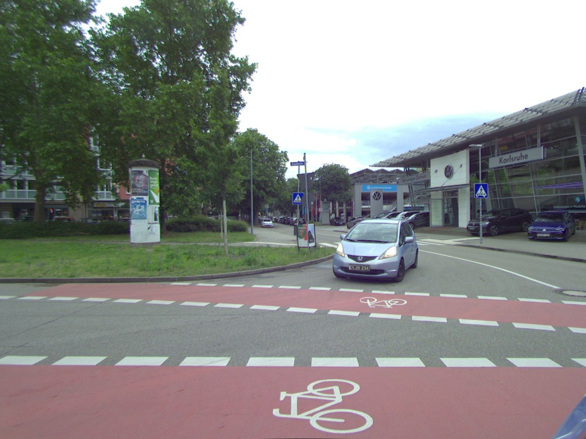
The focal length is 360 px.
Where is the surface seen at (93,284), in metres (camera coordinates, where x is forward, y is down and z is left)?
(8.88, 1.50, 4.75)

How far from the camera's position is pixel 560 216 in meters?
20.2

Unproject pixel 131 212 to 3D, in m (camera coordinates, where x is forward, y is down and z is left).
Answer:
(17.87, -0.34, 7.81)

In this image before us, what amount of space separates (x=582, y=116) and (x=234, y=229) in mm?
28375

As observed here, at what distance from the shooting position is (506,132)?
83.8 ft

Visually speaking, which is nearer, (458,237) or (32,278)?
(32,278)

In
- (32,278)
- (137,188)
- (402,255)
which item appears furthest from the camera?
(137,188)

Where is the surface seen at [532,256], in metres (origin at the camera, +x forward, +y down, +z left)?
(13.71, 1.37, -9.25)

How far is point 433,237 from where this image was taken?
78.8ft

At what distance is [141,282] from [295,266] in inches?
180

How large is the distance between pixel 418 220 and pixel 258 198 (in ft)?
106

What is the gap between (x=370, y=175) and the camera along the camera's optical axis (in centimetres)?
7403

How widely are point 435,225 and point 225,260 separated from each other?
2591 cm

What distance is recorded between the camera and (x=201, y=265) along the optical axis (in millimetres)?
10797

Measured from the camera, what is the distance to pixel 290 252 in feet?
46.5

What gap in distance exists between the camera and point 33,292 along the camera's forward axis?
7997mm

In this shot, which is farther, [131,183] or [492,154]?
[492,154]

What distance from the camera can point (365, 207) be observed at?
6843 cm

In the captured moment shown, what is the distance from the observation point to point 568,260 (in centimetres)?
1249

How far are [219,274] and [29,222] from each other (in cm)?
2815

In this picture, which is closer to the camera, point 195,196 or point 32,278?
point 32,278

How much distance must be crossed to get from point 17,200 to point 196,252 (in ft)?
132

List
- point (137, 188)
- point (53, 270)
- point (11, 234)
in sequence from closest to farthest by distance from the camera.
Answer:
point (53, 270)
point (137, 188)
point (11, 234)
